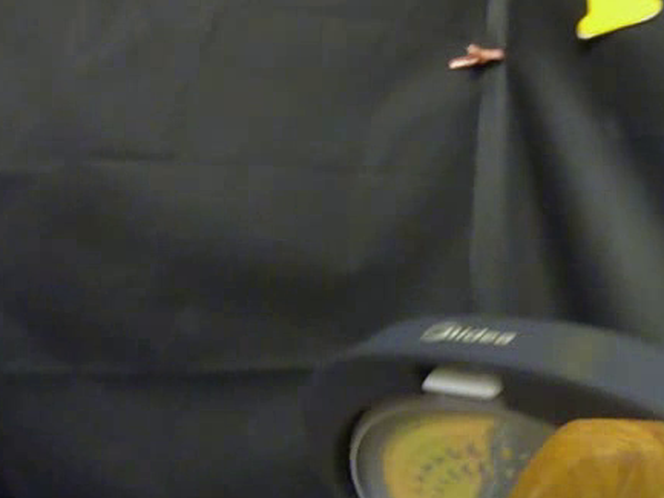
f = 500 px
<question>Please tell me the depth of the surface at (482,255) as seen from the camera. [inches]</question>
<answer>42.1</answer>
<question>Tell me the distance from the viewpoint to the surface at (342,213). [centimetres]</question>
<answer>110.2</answer>
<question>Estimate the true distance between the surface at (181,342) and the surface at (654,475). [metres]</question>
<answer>0.943</answer>
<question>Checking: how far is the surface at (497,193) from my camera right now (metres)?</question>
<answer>1.044</answer>
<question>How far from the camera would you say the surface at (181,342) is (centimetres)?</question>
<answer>92.7</answer>
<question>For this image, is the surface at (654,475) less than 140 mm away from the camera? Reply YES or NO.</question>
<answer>YES.</answer>
